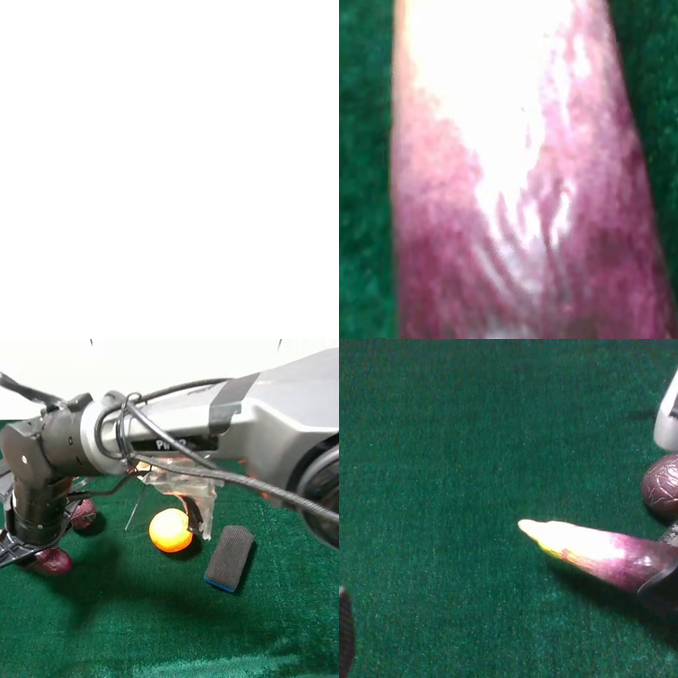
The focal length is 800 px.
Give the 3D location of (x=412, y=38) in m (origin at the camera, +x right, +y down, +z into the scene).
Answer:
(-0.012, -0.017, 0.103)

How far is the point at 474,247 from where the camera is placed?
0.302ft

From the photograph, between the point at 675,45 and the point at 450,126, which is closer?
the point at 450,126

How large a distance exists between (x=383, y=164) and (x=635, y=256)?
9.9 centimetres

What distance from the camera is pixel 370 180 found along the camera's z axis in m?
0.184

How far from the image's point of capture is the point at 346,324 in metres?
0.185

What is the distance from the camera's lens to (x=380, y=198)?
18.3cm

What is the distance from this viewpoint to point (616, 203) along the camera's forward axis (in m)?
0.095

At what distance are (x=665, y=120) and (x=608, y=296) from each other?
8.4 cm

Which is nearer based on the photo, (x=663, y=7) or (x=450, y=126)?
(x=450, y=126)

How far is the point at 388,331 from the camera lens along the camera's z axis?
0.183 metres

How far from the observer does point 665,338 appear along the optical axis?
95 mm

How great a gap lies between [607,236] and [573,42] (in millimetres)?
24

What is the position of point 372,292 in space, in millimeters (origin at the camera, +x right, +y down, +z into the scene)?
(-31, 28, 184)

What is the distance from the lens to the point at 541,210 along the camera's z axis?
0.092 m

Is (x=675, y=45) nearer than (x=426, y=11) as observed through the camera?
No

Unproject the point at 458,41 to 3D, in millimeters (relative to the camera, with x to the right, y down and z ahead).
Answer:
(-6, -16, 99)

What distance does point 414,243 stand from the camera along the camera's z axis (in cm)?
9.7

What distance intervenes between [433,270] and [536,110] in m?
0.023

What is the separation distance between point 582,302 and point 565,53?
3.0 centimetres

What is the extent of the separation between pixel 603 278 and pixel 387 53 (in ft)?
0.350
